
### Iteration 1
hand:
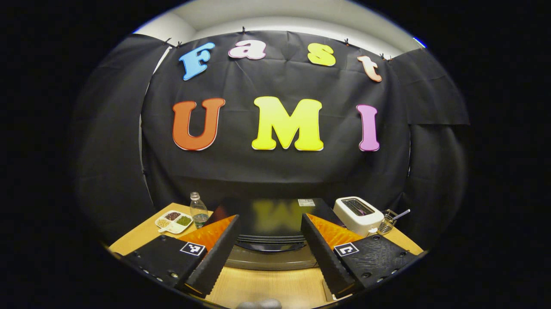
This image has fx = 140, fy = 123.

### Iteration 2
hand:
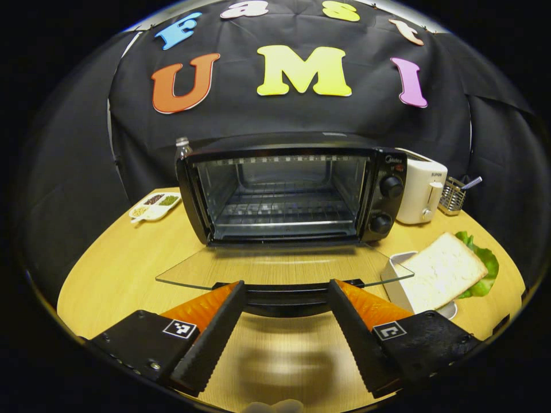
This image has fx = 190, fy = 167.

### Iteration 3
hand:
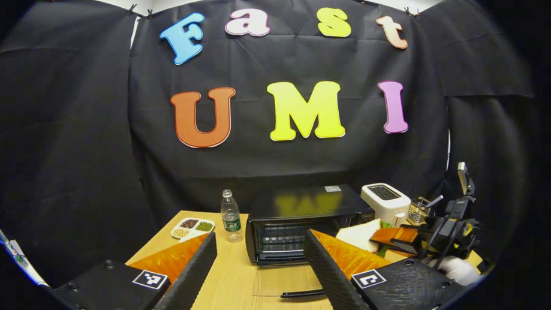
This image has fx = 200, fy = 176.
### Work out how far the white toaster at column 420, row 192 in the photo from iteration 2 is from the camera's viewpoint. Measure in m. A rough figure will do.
0.29 metres


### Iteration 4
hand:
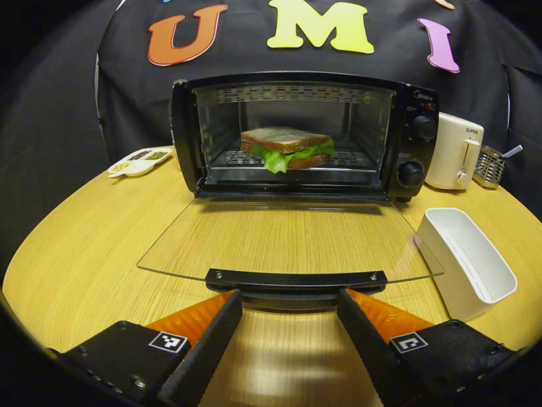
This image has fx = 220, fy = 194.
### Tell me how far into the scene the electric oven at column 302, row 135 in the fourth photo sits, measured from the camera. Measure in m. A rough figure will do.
0.29 metres

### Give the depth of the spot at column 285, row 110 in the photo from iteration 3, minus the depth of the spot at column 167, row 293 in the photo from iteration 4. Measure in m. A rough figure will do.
0.65 metres


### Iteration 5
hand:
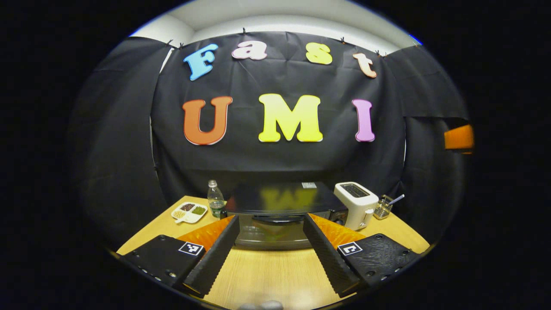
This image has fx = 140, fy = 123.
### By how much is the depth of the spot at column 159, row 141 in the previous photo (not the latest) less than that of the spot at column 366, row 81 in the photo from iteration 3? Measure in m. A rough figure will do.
0.15 metres

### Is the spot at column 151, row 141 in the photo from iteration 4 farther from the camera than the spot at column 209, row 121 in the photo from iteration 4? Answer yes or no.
yes

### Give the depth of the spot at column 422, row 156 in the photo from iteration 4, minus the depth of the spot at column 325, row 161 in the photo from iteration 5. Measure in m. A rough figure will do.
-0.49 metres

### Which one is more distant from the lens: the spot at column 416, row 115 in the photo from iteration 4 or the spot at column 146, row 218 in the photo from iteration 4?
the spot at column 146, row 218 in the photo from iteration 4

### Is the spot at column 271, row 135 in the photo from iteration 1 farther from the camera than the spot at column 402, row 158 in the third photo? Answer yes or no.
no

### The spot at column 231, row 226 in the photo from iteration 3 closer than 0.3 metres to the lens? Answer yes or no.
no

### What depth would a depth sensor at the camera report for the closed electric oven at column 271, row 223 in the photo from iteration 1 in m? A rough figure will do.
0.27 metres

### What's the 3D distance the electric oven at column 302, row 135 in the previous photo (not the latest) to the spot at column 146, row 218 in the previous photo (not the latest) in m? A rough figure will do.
0.28 metres

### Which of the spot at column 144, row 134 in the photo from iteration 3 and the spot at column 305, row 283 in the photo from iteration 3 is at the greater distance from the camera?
the spot at column 144, row 134 in the photo from iteration 3

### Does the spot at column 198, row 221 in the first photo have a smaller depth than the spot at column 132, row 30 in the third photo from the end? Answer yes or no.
yes

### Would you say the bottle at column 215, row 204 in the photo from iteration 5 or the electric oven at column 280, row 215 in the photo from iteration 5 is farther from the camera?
the bottle

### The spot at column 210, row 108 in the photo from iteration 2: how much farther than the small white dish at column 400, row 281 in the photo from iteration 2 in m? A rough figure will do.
0.37 metres

